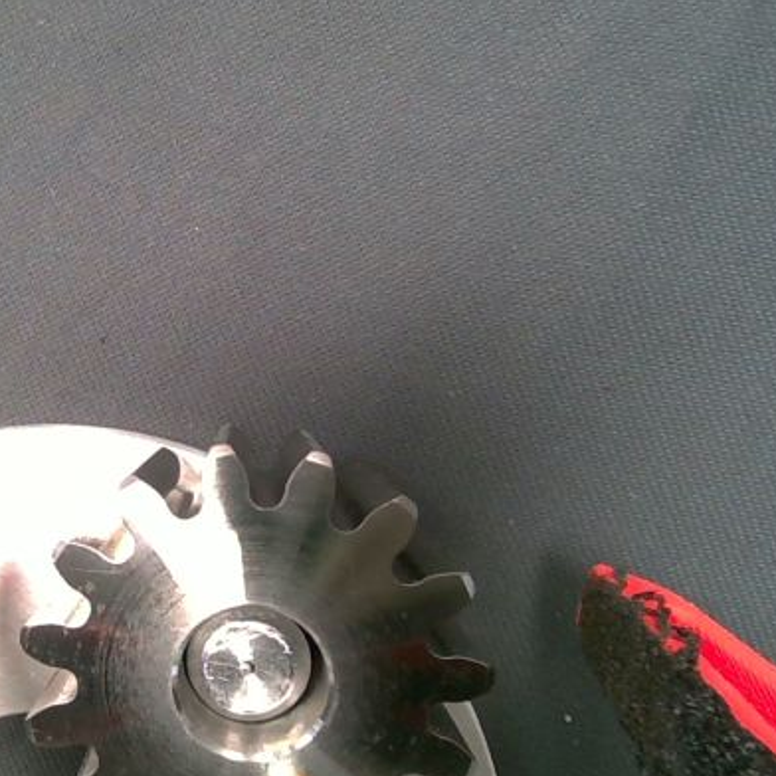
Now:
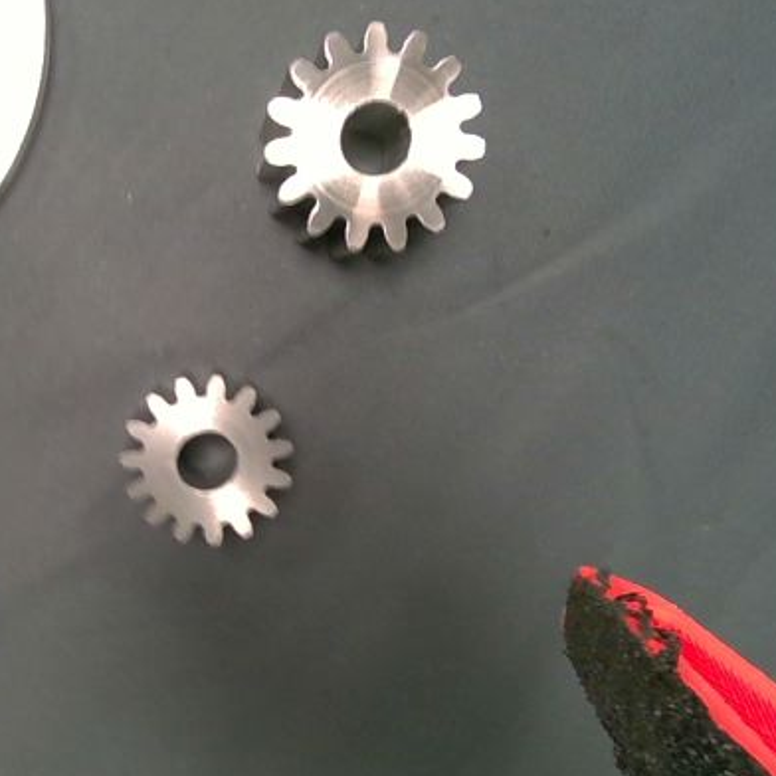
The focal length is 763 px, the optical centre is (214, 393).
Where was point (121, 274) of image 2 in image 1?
out of view
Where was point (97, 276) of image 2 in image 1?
out of view
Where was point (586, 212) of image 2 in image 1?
out of view
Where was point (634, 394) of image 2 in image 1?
out of view
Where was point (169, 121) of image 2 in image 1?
out of view
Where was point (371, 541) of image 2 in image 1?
out of view
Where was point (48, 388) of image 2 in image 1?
out of view
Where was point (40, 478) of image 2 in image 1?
out of view
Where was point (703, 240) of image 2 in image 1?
out of view
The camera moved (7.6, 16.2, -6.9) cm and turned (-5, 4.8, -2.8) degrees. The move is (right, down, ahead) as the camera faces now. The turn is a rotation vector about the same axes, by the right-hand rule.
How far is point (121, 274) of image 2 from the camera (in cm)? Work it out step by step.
In image 1: out of view, so can't triangulate
Depth ≈ 19.7 cm
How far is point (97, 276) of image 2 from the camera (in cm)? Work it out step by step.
In image 1: out of view, so can't triangulate
Depth ≈ 19.7 cm
